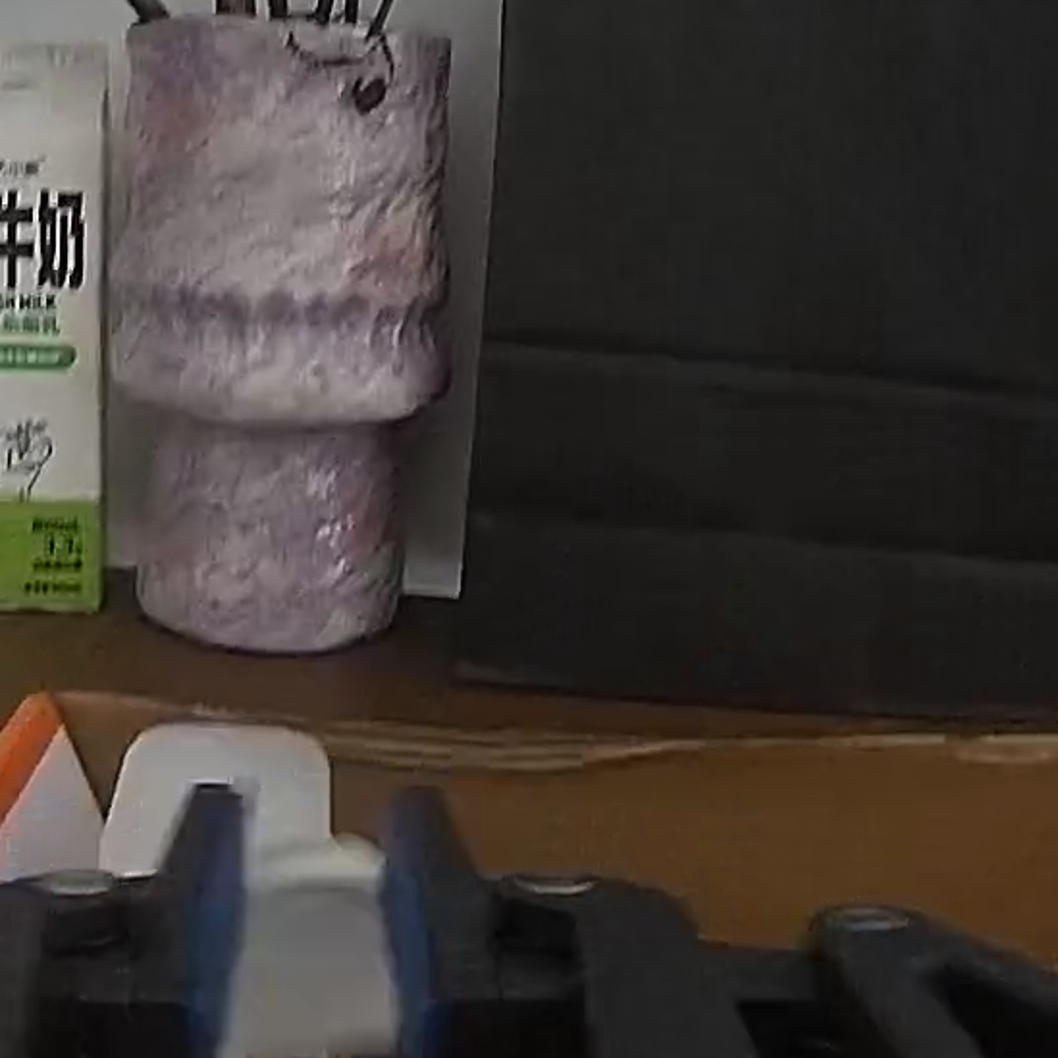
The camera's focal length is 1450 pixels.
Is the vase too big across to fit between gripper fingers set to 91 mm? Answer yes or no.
Yes.
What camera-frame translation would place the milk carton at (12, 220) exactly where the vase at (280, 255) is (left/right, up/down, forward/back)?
Right: 108 mm, down: 22 mm and back: 44 mm.
